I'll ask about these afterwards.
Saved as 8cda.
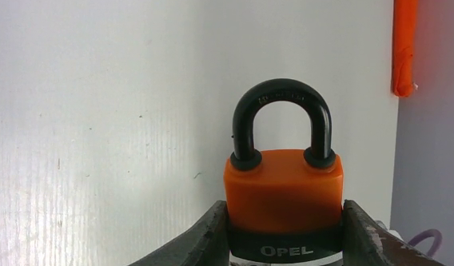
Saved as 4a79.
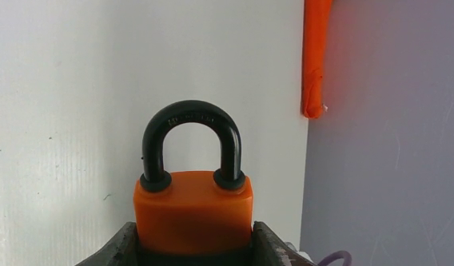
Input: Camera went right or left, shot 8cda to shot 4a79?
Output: right
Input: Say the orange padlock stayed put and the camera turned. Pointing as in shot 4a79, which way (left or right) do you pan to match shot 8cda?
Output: left
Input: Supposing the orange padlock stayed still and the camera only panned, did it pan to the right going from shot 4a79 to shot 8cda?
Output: no
